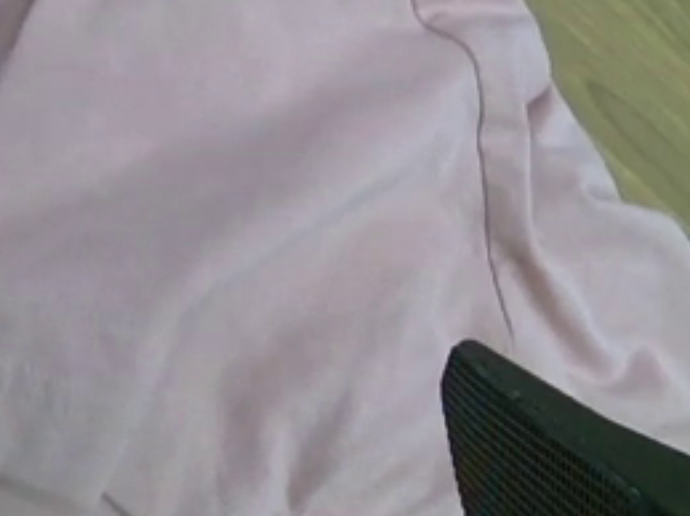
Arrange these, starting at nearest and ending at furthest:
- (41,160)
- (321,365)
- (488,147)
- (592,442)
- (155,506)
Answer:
(592,442) < (41,160) < (155,506) < (321,365) < (488,147)

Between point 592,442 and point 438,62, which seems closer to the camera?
point 592,442

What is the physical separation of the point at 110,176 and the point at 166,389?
0.192ft

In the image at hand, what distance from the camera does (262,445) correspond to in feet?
0.95

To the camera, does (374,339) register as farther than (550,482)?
Yes

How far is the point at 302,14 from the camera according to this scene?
297 mm

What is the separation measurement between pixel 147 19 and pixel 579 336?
0.558 ft

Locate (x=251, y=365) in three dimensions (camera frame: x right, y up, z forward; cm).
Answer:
(-2.6, -3.0, 28.9)

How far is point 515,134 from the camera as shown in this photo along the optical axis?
1.081ft

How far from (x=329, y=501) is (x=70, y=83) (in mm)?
140

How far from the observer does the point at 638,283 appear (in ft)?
1.18

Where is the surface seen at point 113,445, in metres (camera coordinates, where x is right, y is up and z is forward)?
(-0.060, -0.048, 0.264)

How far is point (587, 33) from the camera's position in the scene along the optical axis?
37.9 centimetres

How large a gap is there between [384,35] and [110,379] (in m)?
0.13

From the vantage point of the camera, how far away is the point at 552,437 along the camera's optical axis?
4.42 inches

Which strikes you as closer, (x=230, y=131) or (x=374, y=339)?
(x=230, y=131)

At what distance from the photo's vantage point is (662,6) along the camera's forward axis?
1.318 feet

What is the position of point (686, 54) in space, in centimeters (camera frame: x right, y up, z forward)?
(12.5, 7.6, 40.9)

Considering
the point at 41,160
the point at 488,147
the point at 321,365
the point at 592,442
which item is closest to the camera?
the point at 592,442

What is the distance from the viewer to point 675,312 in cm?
37.0

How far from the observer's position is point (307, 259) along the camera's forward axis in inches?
11.76

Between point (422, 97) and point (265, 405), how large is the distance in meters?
0.10

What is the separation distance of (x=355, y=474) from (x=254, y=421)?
4.0 centimetres
